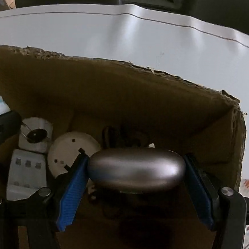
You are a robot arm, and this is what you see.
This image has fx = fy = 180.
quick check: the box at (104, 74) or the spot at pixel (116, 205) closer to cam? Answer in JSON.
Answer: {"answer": "box at (104, 74)"}
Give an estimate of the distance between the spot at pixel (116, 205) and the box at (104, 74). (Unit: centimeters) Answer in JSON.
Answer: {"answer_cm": 16.3}
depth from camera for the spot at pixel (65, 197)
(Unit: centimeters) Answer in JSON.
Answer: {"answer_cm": 7.8}
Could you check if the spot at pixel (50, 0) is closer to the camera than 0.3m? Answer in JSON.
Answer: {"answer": false}
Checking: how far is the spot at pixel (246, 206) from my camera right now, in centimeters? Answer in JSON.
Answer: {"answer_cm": 6.5}
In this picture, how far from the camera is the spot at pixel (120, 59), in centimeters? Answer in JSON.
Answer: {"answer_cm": 28.2}
